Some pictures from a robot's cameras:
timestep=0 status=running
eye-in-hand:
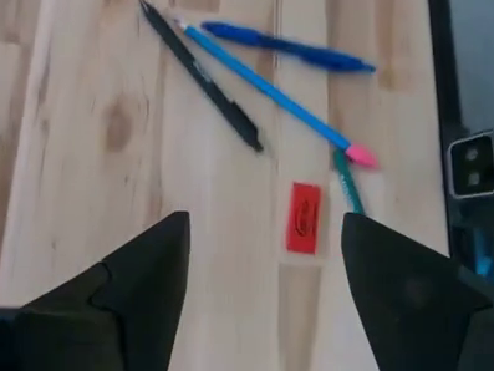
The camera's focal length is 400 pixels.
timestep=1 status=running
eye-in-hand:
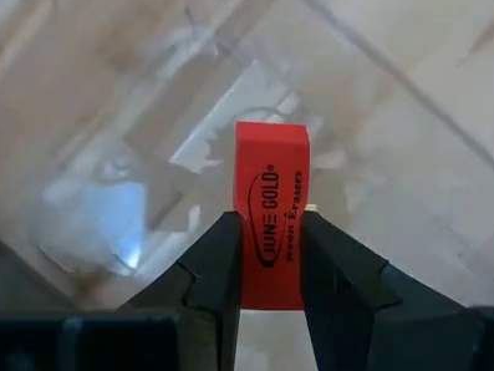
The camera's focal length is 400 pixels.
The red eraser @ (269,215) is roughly 1.6 centimetres across.
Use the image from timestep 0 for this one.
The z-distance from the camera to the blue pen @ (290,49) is 31.3 centimetres.
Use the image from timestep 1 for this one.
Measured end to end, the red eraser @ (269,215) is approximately 4.5 centimetres.
